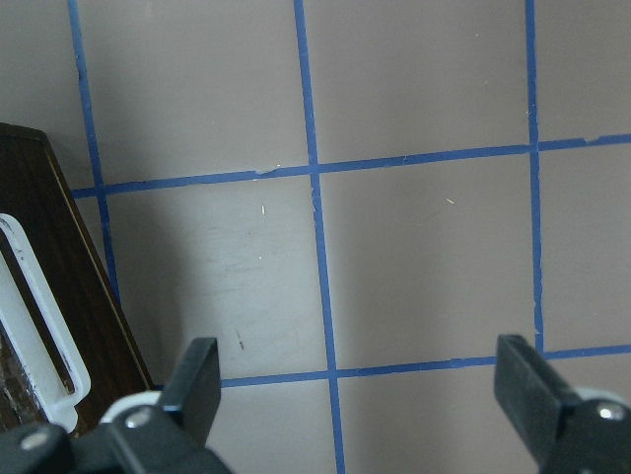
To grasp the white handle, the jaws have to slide left.
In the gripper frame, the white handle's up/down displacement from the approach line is 0.132m down.
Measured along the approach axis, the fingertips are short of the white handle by 0.171m.
